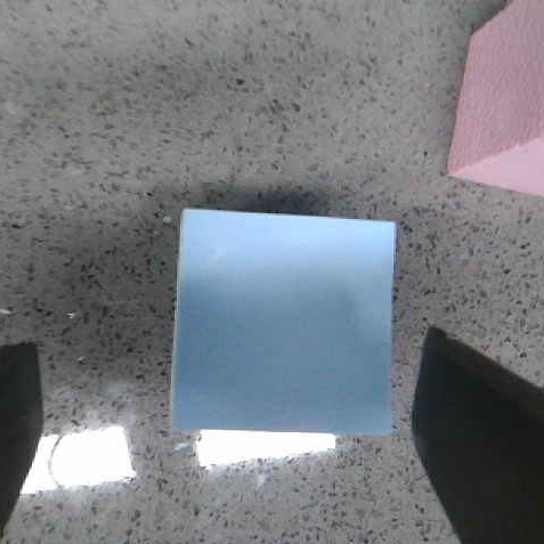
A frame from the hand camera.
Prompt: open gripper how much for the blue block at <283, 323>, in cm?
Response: I'd say 6.0 centimeters.

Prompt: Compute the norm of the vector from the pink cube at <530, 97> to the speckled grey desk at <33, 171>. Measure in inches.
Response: Somewhere around 6.8 inches.

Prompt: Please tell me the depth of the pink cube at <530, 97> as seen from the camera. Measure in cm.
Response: Looks like 17.8 centimeters.

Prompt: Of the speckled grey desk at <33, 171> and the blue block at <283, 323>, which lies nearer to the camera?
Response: The nearer one is the blue block.

